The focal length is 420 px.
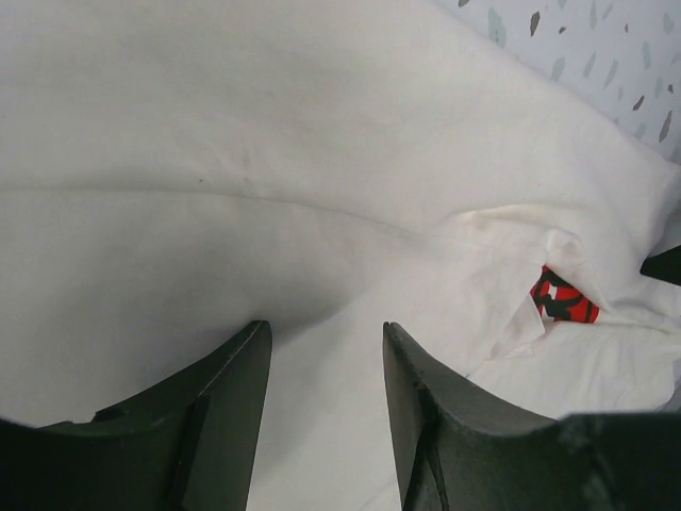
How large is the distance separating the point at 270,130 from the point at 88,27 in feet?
0.18

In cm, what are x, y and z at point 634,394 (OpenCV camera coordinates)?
(29.8, 14.0, 42.5)

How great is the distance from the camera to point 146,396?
0.08 metres

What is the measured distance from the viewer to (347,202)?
16.4 cm

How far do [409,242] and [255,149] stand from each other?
0.263ft

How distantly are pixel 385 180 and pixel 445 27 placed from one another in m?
0.06

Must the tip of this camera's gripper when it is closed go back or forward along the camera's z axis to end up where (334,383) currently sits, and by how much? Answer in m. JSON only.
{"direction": "forward", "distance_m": 0.034}

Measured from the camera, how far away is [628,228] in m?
0.30

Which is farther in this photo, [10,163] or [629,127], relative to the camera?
[629,127]

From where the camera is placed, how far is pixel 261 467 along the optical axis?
169 mm

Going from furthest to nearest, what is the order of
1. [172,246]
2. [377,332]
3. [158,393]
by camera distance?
1. [377,332]
2. [172,246]
3. [158,393]

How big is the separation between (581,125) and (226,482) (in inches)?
10.01

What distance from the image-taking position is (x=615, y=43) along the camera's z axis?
23.3cm

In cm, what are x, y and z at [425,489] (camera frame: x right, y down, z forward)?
(1.4, 4.1, 7.4)

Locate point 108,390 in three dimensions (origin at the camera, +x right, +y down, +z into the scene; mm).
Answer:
(-75, 41, 129)

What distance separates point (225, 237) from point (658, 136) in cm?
31.9

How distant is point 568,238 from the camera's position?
24.9cm

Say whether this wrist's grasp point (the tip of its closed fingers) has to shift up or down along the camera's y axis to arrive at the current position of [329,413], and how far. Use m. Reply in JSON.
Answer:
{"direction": "down", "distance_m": 0.045}

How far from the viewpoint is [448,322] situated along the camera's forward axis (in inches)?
8.27

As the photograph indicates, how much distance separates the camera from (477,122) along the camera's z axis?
0.628ft

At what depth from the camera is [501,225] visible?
21.4cm

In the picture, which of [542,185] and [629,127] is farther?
[629,127]

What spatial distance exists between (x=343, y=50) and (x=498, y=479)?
13.7cm

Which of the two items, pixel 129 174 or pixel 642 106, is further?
pixel 642 106

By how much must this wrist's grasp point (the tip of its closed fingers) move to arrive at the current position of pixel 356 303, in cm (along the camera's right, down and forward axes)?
(1.2, -0.5, 2.9)

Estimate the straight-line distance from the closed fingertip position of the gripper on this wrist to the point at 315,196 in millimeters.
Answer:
49

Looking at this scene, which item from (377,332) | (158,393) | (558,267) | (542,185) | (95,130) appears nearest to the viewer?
(158,393)
